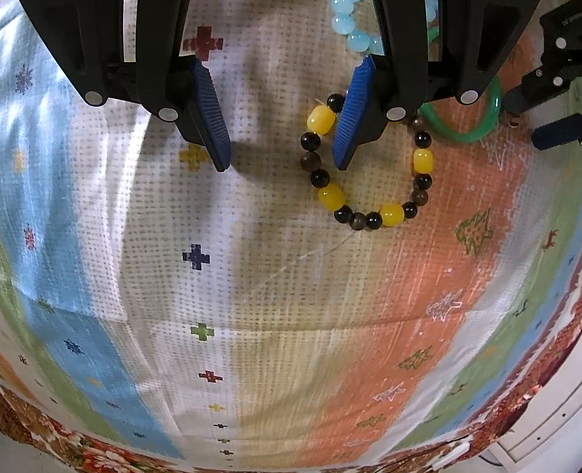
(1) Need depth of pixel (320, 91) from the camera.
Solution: ~110 millimeters.
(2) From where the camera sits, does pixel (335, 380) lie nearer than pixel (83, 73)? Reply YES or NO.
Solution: NO.
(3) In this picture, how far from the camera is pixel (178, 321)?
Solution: ~156 millimeters.
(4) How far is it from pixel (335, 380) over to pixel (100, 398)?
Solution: ~287 millimeters.
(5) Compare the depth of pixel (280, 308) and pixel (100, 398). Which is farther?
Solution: Pixel (100, 398).
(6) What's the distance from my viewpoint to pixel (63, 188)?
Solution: ~110 millimeters.
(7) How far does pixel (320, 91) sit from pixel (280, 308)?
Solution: ~126 millimeters.
